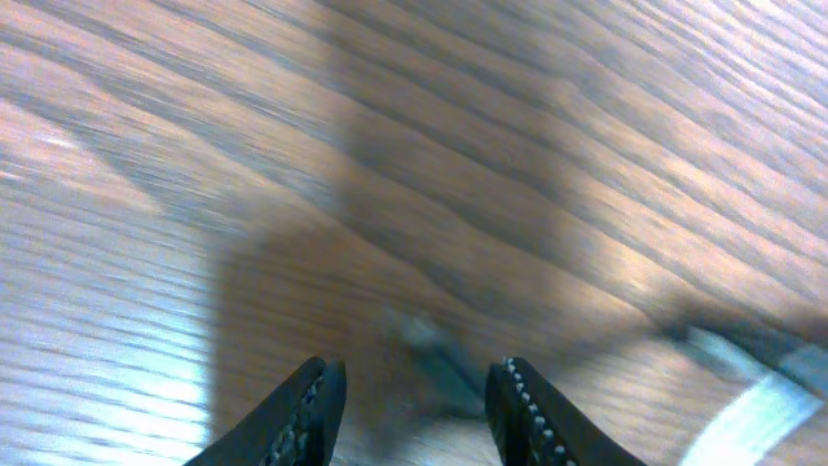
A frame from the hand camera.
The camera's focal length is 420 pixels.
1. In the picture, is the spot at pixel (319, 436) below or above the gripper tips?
below
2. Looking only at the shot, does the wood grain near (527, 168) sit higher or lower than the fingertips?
higher
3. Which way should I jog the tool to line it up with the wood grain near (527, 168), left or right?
right
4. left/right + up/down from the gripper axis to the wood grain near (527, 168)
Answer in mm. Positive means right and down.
(32, -36)
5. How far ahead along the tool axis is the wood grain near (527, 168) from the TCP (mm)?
43
